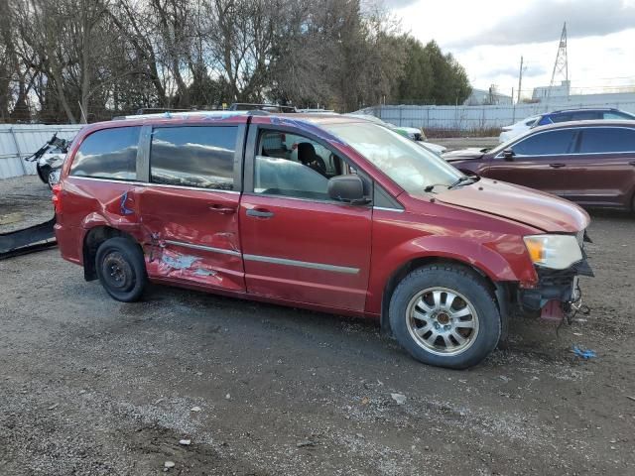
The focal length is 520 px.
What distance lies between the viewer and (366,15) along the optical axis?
4056cm

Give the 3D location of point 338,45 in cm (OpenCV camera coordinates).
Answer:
(157, -1420, 3828)

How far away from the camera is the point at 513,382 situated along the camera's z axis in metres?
3.48

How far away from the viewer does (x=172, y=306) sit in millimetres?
5062

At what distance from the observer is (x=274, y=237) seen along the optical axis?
4.11 meters

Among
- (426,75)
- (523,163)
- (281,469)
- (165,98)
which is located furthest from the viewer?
(426,75)

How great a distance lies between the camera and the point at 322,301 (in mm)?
4055

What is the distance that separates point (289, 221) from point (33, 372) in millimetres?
2194

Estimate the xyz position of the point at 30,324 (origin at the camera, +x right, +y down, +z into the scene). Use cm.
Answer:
(-263, 79, 475)

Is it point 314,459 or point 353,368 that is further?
point 353,368

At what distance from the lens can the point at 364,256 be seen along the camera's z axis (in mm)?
3789

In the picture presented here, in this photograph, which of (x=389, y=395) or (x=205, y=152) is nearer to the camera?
(x=389, y=395)

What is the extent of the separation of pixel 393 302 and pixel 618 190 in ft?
20.7

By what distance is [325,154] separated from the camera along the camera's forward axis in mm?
4203

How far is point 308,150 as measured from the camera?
4.18 meters

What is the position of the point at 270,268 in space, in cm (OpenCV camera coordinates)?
(-38, 24, 420)

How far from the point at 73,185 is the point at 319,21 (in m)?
33.0

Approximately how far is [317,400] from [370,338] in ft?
3.25

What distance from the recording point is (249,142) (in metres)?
4.23

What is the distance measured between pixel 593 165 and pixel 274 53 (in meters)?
27.4

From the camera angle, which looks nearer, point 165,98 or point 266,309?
point 266,309

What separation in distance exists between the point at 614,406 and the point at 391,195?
193 centimetres

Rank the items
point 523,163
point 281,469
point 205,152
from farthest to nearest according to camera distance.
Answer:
point 523,163
point 205,152
point 281,469
